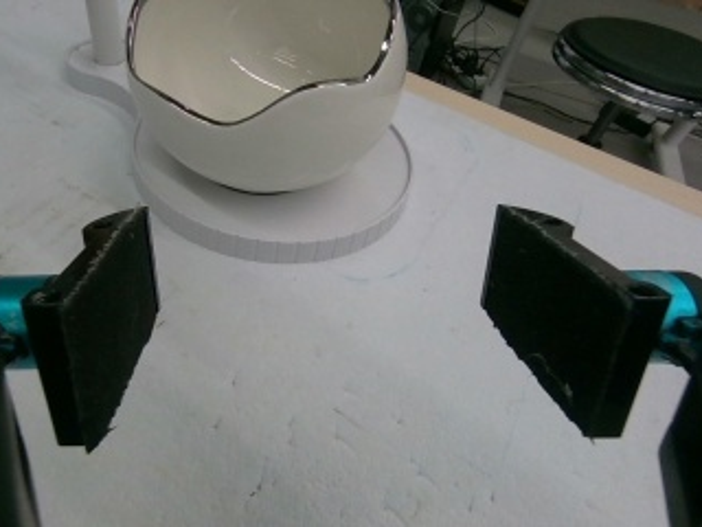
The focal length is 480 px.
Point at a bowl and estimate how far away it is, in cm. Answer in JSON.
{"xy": [264, 77], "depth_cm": 28.2}
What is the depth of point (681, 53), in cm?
84.4
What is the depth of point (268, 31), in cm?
26.5
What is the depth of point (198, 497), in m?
0.164
